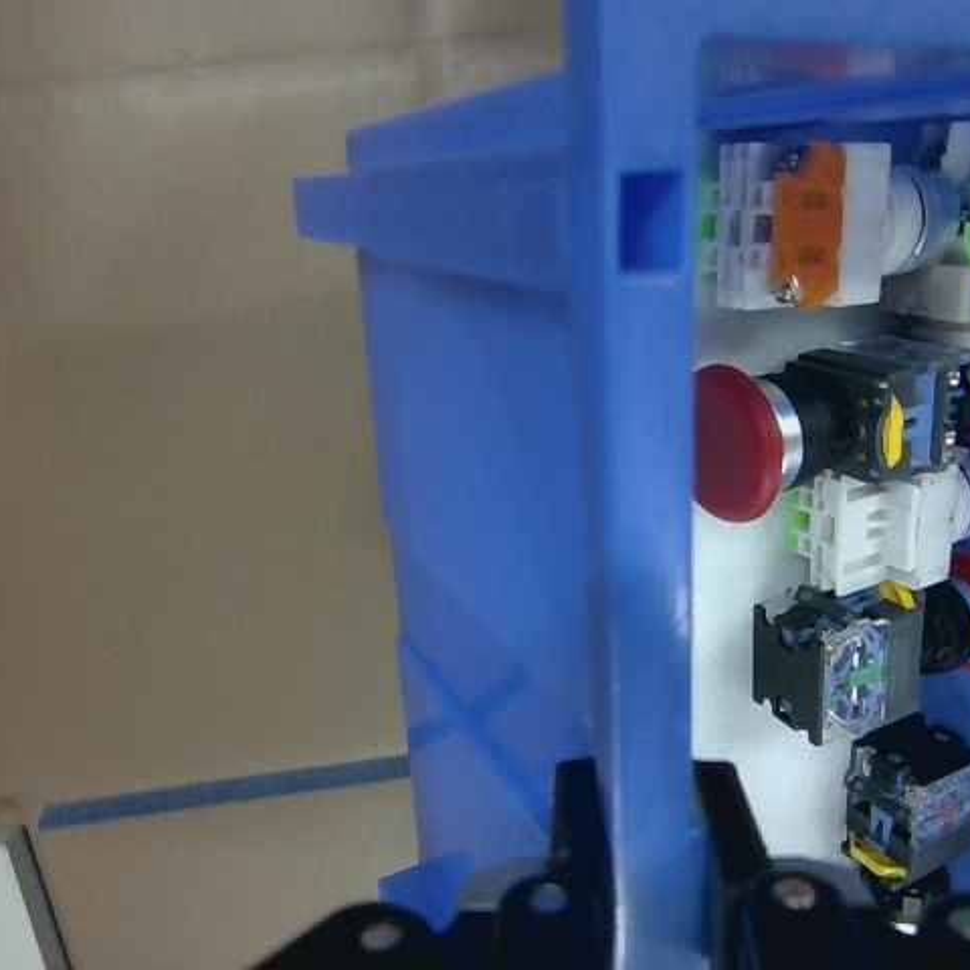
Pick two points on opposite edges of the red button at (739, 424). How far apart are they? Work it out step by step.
Physical size ≈ 3.9 cm
Edge pixels: (739, 370), (739, 520)
Size in the image = 520 - 370 = 150 px
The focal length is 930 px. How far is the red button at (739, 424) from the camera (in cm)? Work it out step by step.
Distance = focal length × physical size / size in the image = 930 × 3.9 / 150 = 24.2 cm
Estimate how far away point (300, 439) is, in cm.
31.8
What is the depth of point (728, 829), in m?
0.134
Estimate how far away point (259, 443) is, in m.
0.317
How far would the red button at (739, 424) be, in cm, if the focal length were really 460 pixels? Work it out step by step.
Distance = focal length × physical size / size in the image = 460 × 3.9 / 150 = 12.0 cm
